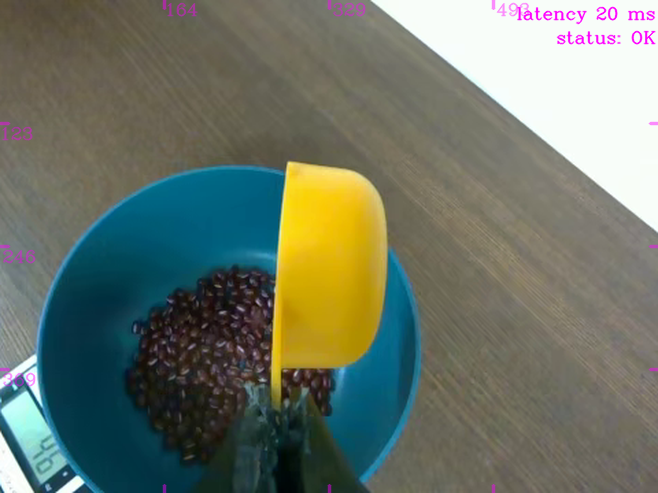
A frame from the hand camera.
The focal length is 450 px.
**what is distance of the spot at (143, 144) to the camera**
Its depth is about 35.0 centimeters.

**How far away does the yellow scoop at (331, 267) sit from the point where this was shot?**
Approximately 10.6 centimeters.

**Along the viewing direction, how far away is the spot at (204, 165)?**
About 35.1 centimeters.

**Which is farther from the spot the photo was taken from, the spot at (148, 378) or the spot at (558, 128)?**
Farther: the spot at (558, 128)

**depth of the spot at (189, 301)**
Around 25.8 centimeters.

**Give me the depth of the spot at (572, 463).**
About 29.7 centimeters.

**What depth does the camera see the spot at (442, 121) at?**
It's roughly 41.2 centimeters from the lens.

